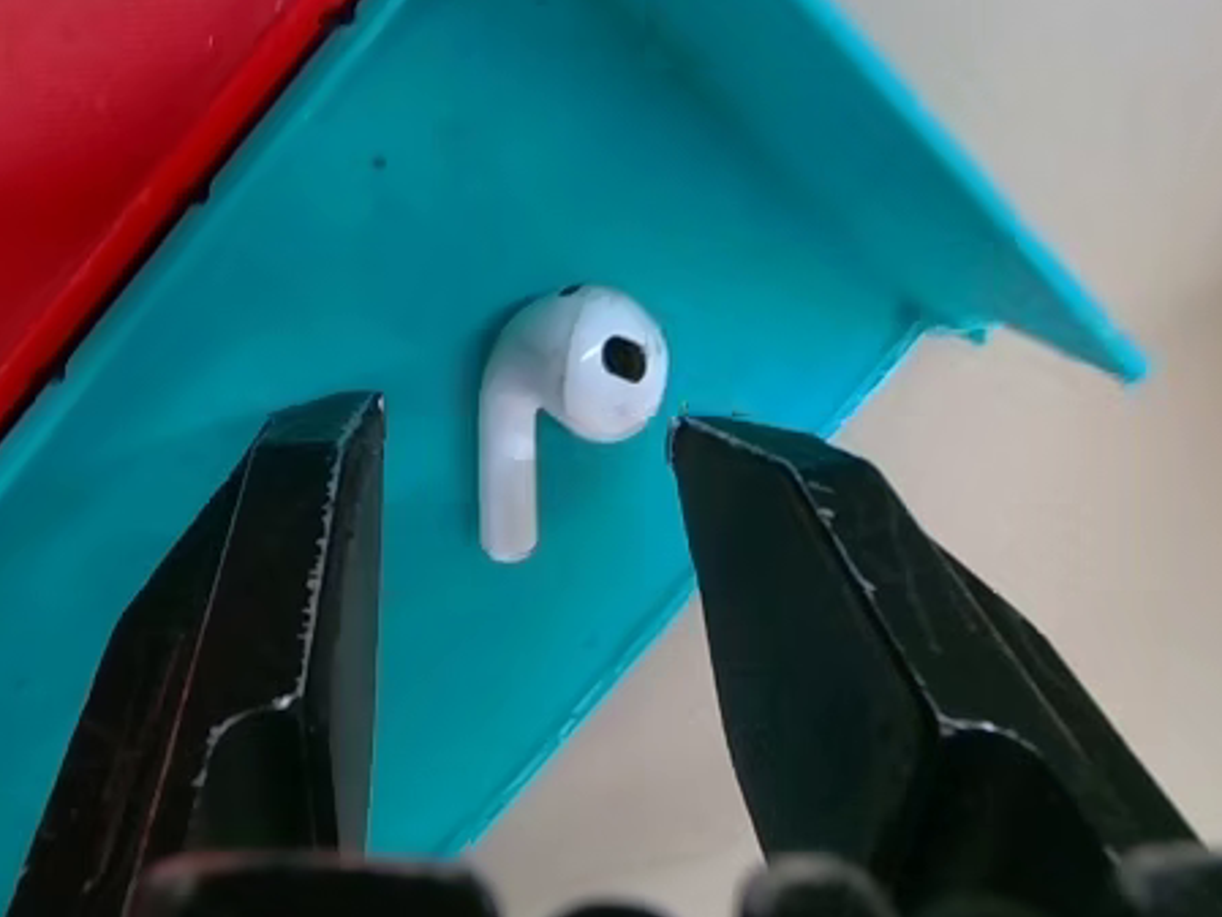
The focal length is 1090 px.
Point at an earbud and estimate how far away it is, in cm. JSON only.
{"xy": [583, 357], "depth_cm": 11.0}
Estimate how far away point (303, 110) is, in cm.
8.5
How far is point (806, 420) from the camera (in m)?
0.13
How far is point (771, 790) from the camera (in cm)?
7.9
